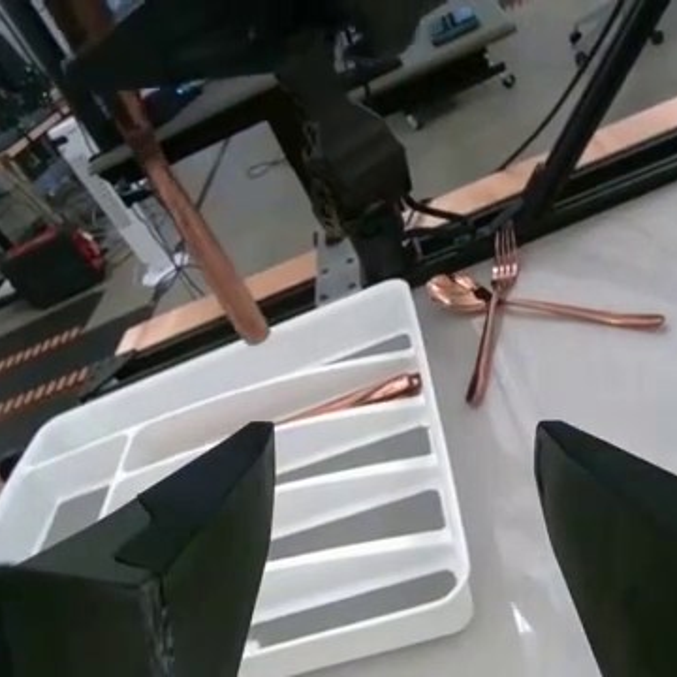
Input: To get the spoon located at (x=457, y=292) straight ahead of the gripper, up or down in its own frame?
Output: down
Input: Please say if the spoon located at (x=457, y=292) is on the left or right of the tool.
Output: right
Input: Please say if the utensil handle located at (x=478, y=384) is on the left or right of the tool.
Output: right
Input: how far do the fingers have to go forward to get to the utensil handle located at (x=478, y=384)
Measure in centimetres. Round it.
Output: about 32 centimetres
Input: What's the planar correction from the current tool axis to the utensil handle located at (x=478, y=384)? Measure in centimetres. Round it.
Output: right: 8 centimetres, down: 13 centimetres
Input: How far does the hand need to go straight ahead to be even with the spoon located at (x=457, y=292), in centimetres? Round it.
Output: about 42 centimetres
